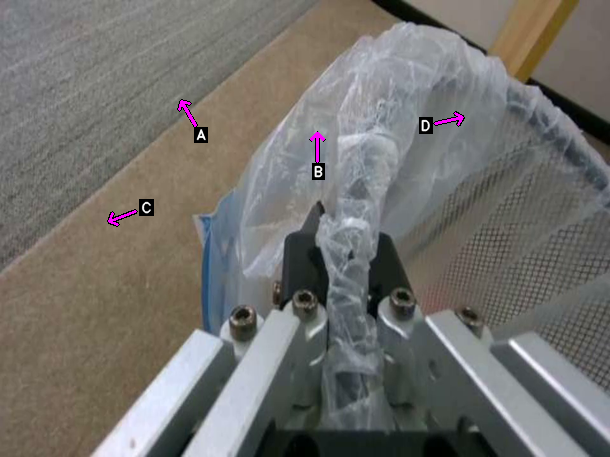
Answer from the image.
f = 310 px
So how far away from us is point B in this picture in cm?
Around 13.8 centimeters.
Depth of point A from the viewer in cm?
Looks like 61.7 centimeters.
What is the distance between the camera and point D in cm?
Around 15.3 centimeters.
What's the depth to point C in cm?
44.3 centimeters or so.
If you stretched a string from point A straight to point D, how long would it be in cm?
It's about 58.8 centimeters.
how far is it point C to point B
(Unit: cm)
They're about 42.1 centimeters apart.
